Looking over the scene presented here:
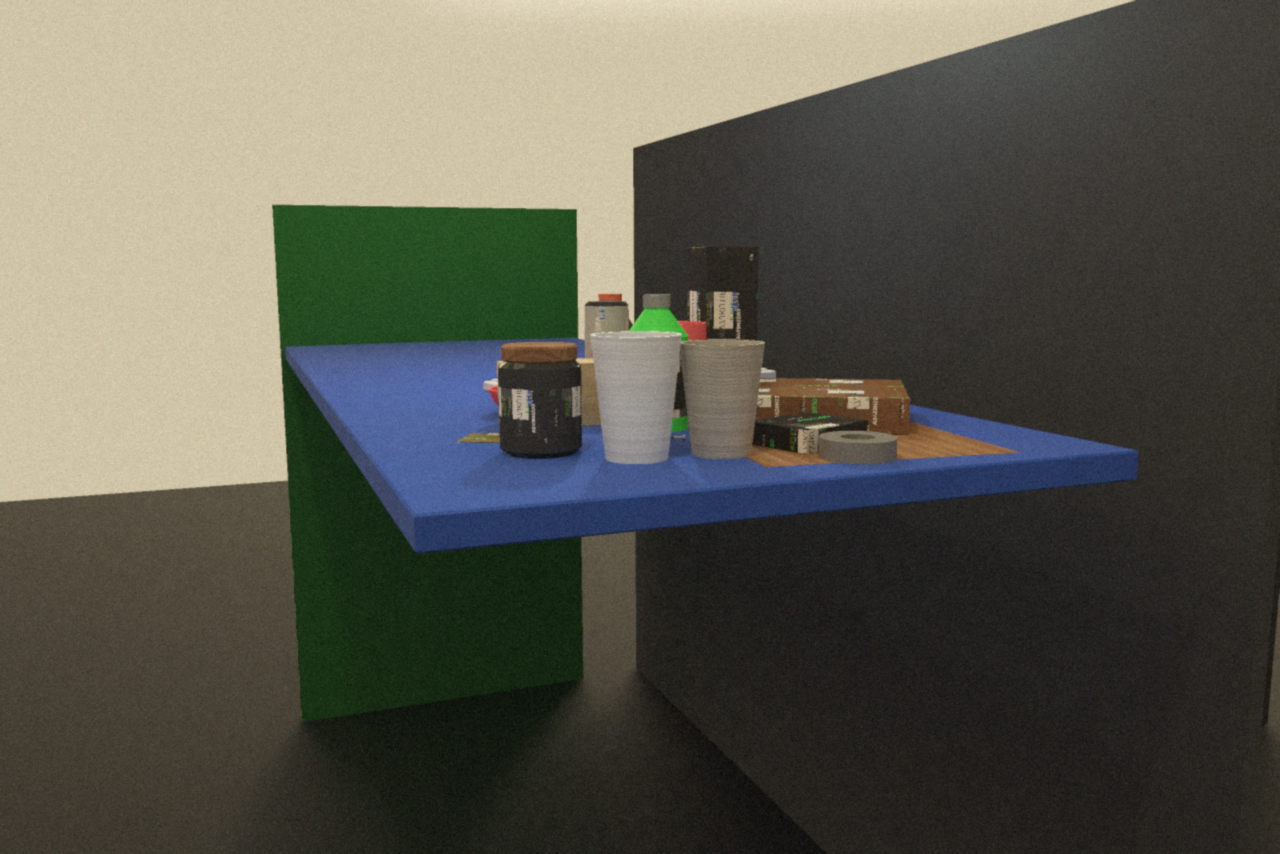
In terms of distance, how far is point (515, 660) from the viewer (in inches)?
105.30

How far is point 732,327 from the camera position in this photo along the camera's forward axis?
131.0 centimetres

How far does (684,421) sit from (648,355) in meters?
0.223

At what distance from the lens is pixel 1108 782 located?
4.202ft

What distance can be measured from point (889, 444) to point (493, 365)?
1.075m

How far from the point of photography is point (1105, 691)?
1.276m

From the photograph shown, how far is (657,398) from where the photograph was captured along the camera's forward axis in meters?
0.933

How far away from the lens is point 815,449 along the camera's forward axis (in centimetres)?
99.0

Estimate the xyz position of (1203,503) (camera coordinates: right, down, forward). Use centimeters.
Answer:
(60.6, 8.2, 113.1)

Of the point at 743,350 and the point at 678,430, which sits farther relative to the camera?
the point at 678,430

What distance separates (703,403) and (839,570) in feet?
3.151

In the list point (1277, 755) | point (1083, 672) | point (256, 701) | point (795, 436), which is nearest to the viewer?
point (795, 436)

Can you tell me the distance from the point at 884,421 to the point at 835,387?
0.104 meters

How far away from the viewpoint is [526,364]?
95.7cm

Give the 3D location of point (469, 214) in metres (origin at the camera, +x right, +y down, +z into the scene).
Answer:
(-0.401, -0.500, 2.476)

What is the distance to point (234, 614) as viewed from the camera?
10.752 feet
